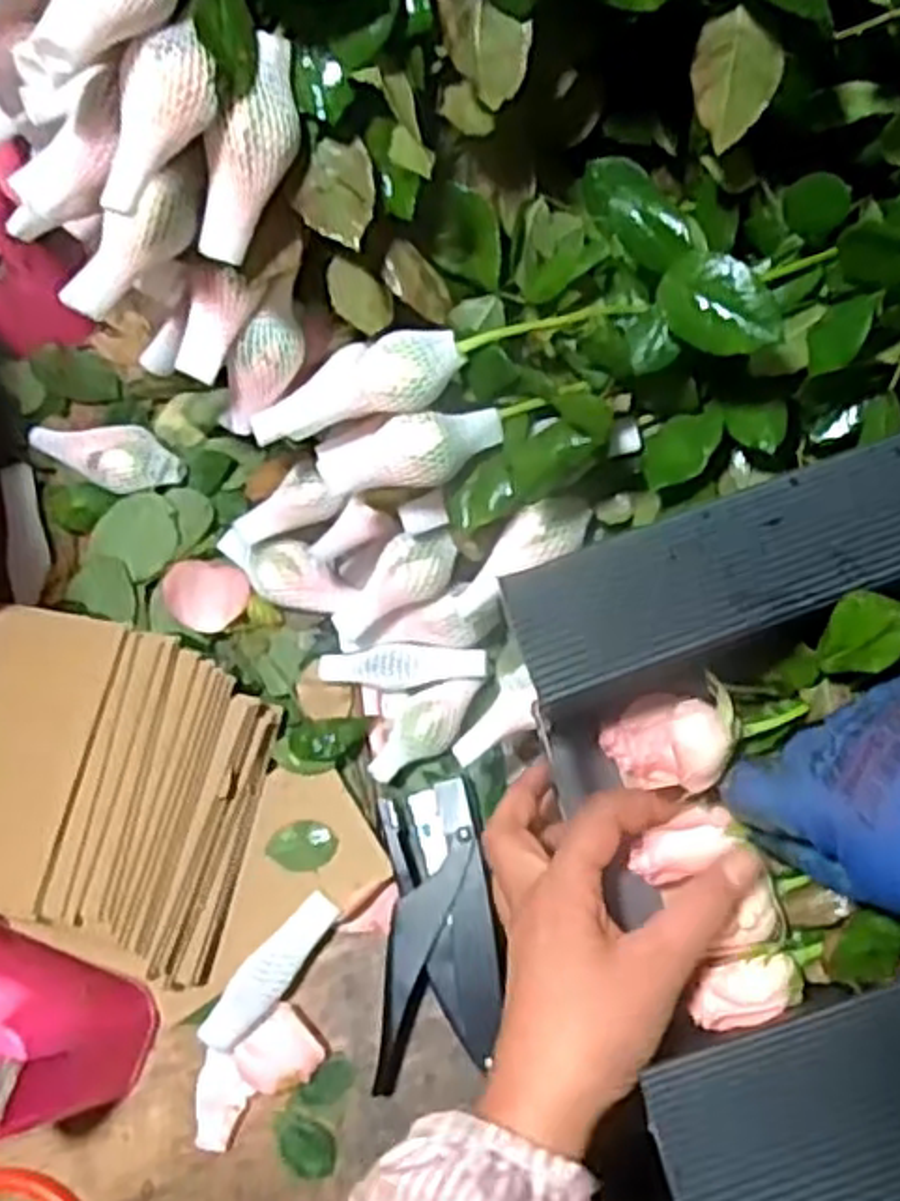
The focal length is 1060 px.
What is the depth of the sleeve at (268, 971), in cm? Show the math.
Edges: (328, 899), (207, 1048)
True size ≈ 9.6 cm
Apparent size = √((328 - 207)² + (1048 - 899)²) = 192 px
Depth = focal length · true size / apparent size = 1060 · 9.6 / 192 = 53.0 cm
